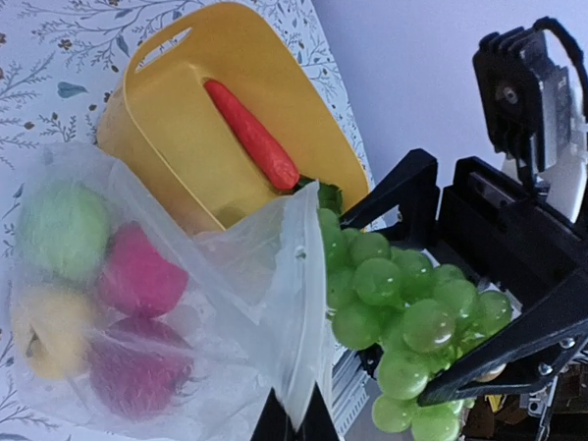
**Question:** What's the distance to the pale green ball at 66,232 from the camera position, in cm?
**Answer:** 21.0

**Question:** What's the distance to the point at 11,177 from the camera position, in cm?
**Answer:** 21.8

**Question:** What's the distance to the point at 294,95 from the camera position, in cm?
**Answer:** 38.0

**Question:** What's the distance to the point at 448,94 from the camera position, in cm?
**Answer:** 59.7

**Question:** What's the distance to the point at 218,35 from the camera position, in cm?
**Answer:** 32.6

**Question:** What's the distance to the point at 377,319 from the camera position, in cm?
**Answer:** 12.8

